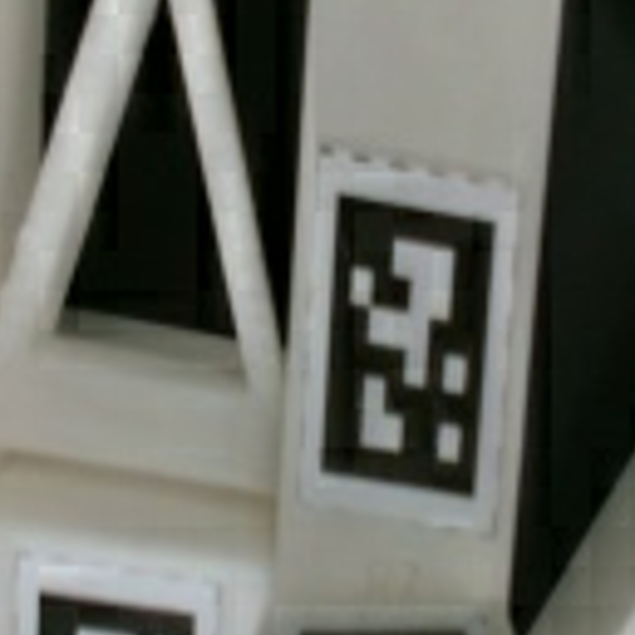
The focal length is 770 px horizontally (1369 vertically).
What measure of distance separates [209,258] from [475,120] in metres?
0.104

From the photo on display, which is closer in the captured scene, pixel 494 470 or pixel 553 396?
pixel 494 470

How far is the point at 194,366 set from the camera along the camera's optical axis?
0.113m

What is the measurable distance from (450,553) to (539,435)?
0.341 ft

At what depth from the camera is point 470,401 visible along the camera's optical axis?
104 millimetres

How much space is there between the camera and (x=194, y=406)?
0.111 meters

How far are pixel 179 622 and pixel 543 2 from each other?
0.066 m

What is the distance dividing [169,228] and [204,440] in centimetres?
8.7

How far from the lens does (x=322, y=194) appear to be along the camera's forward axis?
3.98 inches

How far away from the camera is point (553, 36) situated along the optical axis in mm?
101

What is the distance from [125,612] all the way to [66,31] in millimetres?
108

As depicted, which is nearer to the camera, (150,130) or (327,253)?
(327,253)

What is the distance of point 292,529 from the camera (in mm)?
105

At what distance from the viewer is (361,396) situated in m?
0.103

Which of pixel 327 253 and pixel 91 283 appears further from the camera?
pixel 91 283

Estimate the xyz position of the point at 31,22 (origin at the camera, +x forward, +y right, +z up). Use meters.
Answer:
(0.121, -0.043, 0.025)

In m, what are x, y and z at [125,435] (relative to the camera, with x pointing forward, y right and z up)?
(0.110, -0.027, -0.009)

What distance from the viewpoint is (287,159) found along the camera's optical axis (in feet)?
0.628

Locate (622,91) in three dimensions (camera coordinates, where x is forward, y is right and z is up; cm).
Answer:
(19.3, 7.5, 3.1)

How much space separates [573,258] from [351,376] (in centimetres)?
11.2

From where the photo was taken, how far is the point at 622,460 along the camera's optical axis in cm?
20.2
